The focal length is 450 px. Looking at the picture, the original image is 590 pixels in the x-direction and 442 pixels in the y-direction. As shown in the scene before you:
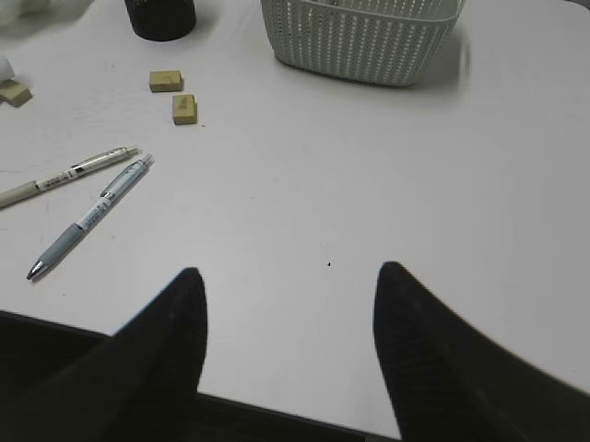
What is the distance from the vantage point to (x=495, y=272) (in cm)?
37.0

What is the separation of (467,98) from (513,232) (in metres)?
0.169

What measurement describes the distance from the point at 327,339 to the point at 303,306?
0.101ft

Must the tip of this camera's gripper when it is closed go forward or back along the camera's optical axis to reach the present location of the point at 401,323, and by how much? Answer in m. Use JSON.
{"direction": "back", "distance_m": 0.023}

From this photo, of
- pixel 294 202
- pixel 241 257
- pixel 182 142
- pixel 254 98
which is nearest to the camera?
pixel 241 257

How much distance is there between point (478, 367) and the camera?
7.4 cm

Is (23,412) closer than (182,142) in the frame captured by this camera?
Yes

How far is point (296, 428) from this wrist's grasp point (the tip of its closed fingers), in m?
0.231

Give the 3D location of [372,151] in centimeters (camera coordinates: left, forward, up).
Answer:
(-7.4, 44.3, 5.1)

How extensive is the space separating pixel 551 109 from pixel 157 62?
43.0 centimetres

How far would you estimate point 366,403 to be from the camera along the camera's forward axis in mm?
311

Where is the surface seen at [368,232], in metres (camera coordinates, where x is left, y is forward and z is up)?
(-0.061, 0.388, -0.025)

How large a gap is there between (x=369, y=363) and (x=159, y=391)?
0.269 m

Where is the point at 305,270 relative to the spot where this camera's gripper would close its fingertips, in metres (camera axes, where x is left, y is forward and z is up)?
(-0.008, 0.246, -0.028)

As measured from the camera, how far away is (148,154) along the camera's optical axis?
1.418ft

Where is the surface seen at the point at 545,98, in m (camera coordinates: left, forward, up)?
(-0.267, 0.491, 0.113)

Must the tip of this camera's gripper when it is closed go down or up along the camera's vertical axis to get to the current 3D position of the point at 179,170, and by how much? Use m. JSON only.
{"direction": "up", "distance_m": 0.056}

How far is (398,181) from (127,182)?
247mm

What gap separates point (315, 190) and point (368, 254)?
7.9cm

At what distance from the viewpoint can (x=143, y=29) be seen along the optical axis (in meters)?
0.523

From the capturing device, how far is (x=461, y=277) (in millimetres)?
367

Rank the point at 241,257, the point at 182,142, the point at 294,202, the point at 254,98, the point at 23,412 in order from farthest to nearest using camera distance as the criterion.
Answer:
1. the point at 254,98
2. the point at 182,142
3. the point at 294,202
4. the point at 241,257
5. the point at 23,412

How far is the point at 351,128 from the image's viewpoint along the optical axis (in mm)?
460

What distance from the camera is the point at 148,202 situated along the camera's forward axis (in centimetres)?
40.2

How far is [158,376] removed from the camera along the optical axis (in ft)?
0.261
